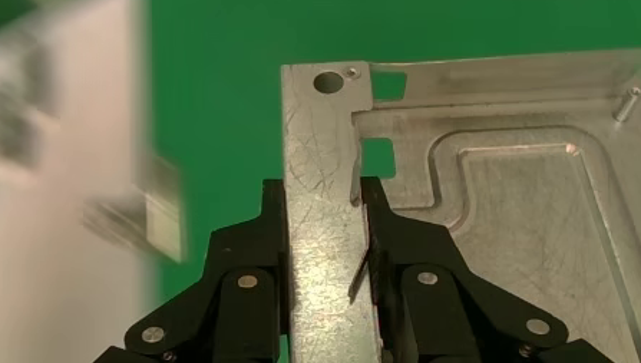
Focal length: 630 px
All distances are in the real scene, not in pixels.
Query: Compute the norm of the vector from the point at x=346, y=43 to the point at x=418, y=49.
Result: about 0.048 metres
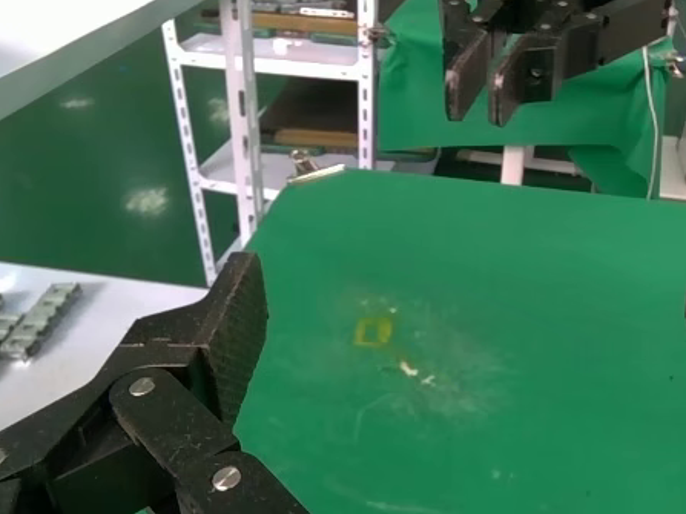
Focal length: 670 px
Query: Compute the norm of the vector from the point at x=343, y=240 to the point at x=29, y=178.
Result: about 2.163 metres
